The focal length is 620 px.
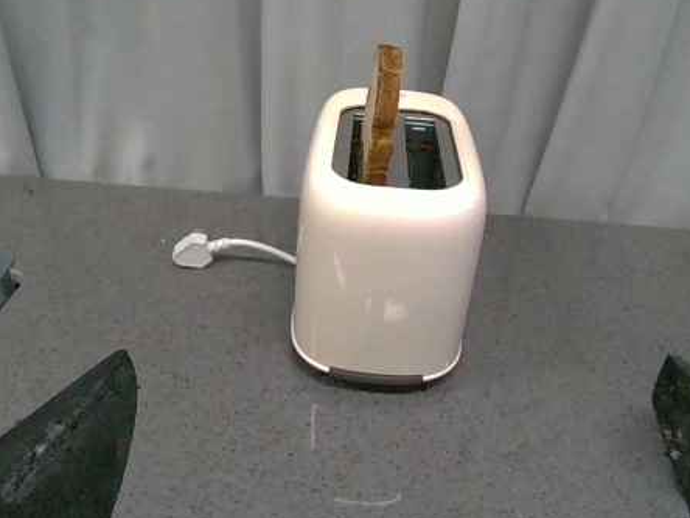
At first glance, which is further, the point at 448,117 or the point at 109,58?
the point at 109,58

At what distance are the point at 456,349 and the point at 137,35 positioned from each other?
1.517 feet

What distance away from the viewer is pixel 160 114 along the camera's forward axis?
0.70 metres

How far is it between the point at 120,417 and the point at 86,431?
0.01 m

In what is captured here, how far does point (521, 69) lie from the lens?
64.1cm

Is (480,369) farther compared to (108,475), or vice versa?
(480,369)

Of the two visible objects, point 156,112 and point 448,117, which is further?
point 156,112

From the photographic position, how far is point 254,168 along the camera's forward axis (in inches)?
28.73

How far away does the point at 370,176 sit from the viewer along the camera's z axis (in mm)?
412

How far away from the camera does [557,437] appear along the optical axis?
0.46 meters

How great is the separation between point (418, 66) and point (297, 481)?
1.421 ft

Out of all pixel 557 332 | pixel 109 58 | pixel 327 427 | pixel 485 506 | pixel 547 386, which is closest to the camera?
pixel 485 506

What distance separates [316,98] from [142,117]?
0.20 metres

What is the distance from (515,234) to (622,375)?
0.23 metres

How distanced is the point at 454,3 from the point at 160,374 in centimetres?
45.0

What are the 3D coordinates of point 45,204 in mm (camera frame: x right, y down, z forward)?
(-337, -61, 689)

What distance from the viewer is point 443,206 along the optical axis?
400 millimetres

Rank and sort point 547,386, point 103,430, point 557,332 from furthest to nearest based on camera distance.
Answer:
point 557,332 → point 547,386 → point 103,430

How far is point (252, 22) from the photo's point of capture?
643 mm

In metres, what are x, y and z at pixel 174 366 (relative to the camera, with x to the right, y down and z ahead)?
(-0.135, 0.085, 0.489)

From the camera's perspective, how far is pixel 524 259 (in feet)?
2.15

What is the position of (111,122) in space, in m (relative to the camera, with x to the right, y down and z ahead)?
(-0.271, -0.158, 0.711)

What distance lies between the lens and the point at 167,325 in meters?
0.53
